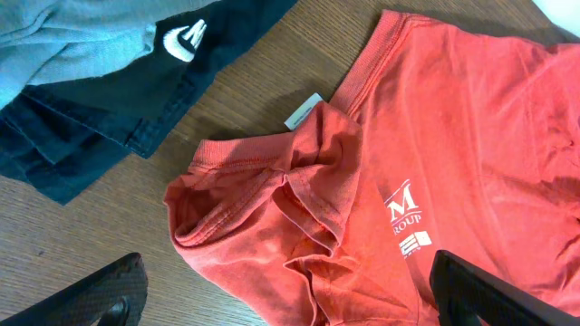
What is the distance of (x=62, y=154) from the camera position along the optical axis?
0.512 feet

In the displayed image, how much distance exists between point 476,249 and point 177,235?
27.8 centimetres

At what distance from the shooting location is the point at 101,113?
151 mm

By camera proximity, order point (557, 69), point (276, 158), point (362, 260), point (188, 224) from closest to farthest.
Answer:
point (188, 224) < point (276, 158) < point (362, 260) < point (557, 69)

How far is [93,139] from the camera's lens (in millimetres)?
168

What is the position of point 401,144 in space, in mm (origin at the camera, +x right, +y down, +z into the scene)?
(91, -15, 241)

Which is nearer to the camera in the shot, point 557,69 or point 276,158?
point 276,158

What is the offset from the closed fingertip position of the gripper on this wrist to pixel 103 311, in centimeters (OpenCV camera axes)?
(-4.7, 0.4, -2.1)

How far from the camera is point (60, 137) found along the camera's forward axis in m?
0.153

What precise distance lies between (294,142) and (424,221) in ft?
0.493

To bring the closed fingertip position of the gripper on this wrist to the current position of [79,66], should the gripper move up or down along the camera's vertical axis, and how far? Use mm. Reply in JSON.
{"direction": "up", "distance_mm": 74}

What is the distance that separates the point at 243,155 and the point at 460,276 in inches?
5.86

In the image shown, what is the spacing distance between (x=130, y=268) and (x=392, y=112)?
0.676 ft

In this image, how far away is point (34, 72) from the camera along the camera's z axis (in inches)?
4.67

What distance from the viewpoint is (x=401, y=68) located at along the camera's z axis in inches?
8.88

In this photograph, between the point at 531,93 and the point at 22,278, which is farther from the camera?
the point at 531,93

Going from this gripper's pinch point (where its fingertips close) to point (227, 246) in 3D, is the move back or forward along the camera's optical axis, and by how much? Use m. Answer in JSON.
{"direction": "forward", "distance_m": 0.096}

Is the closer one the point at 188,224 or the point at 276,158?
the point at 188,224

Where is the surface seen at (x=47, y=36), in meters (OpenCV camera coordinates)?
(-0.093, -0.049, 0.112)

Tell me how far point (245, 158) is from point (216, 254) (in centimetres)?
6.6

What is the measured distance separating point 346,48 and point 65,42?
0.559ft

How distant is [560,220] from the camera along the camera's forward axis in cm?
31.8

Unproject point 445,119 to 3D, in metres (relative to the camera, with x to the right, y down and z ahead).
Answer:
(0.131, -0.037, 0.248)

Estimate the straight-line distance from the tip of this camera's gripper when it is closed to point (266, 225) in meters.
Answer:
0.116

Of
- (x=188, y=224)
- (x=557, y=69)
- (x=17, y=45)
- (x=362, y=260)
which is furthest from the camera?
(x=557, y=69)

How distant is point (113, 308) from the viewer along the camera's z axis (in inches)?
3.13

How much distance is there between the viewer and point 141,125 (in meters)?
0.160
